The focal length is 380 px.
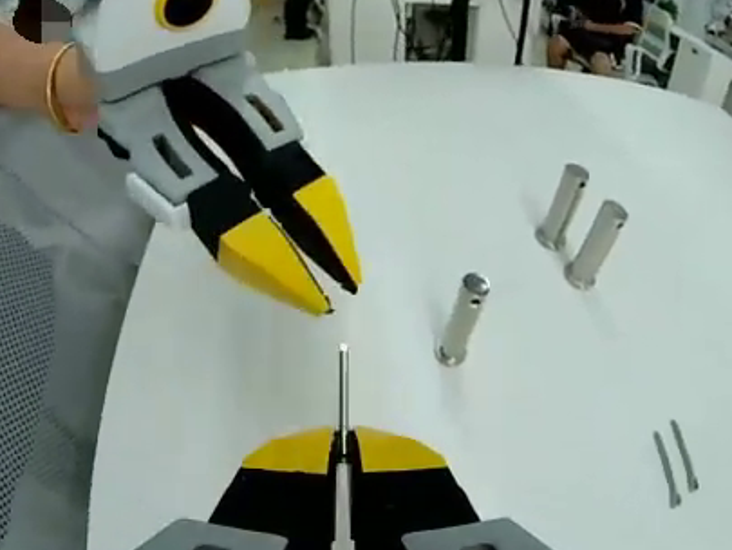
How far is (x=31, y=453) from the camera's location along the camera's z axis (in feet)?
0.532

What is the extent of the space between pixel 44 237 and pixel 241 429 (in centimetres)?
21.8

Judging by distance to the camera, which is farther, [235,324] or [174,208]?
[235,324]

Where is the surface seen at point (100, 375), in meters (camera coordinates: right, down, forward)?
(-0.205, 0.082, 0.241)

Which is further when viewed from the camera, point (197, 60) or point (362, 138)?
point (362, 138)

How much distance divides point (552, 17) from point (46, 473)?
2.705 meters

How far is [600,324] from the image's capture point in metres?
0.221

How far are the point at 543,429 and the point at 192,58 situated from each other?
250 millimetres

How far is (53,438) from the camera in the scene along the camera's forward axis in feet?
0.602

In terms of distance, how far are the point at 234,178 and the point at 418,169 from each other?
0.721ft

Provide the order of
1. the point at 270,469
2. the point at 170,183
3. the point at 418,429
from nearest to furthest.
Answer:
the point at 270,469 < the point at 170,183 < the point at 418,429

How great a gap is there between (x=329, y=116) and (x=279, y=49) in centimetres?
311.7

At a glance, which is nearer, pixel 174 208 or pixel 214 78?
pixel 174 208

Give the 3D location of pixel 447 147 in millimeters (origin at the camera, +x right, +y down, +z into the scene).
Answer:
(81, -122, 352)

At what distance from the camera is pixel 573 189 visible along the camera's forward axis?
22.4 cm

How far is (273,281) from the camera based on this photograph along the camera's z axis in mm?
133

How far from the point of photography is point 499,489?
0.160 m

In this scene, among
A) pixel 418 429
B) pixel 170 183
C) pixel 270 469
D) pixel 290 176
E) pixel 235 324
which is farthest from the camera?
pixel 235 324

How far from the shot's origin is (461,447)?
175mm

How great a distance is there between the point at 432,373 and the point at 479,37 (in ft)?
6.840

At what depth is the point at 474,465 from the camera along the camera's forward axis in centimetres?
16.9

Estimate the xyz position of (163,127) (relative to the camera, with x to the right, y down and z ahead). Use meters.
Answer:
(-0.081, -0.060, 0.132)

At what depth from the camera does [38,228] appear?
21.4 cm
